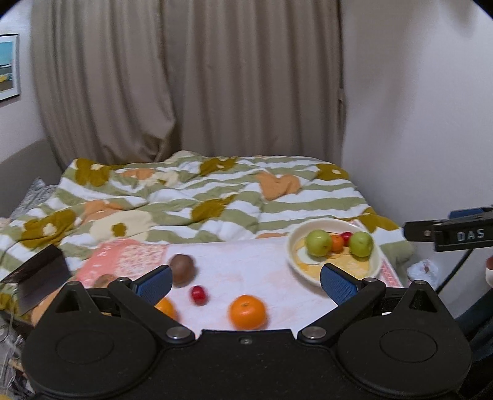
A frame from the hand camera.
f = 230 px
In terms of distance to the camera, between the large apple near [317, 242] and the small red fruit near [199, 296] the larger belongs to the large apple.
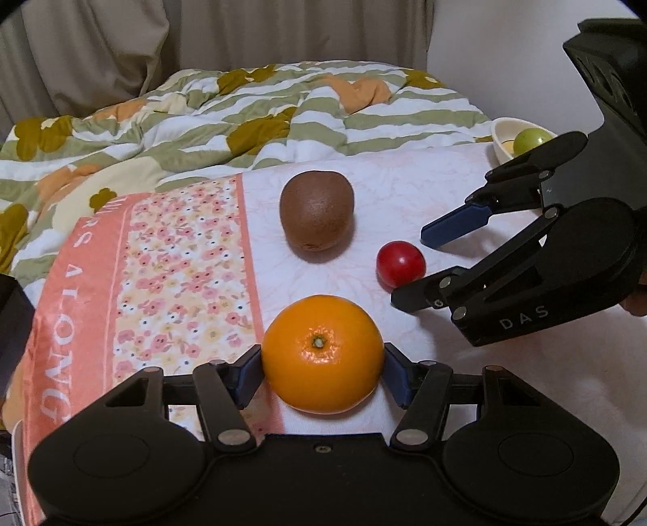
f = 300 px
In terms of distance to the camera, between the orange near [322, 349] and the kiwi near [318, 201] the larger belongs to the kiwi.
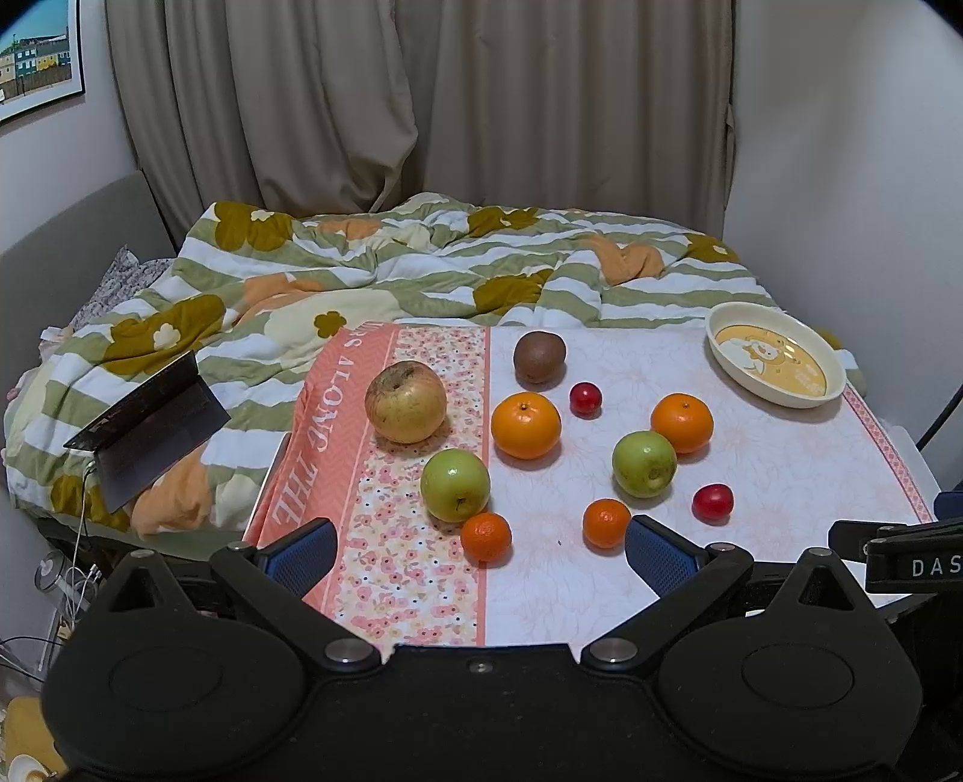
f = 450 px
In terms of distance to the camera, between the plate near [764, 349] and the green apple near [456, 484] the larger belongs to the plate.
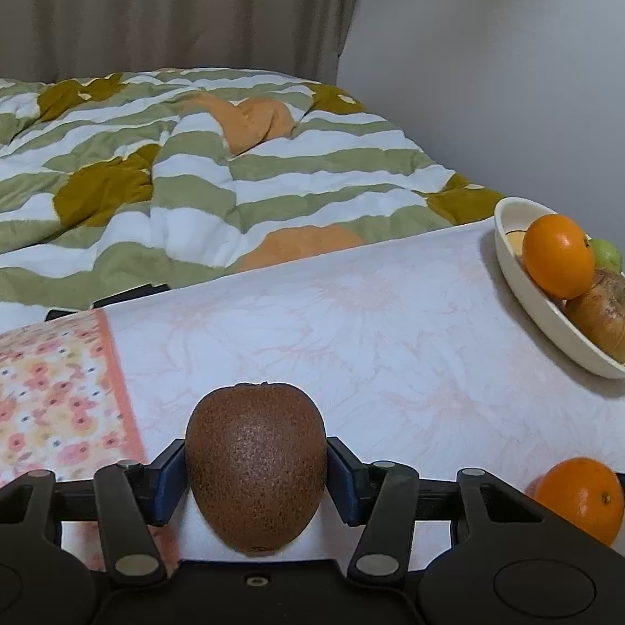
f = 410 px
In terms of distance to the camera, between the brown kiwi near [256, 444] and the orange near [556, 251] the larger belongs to the orange.
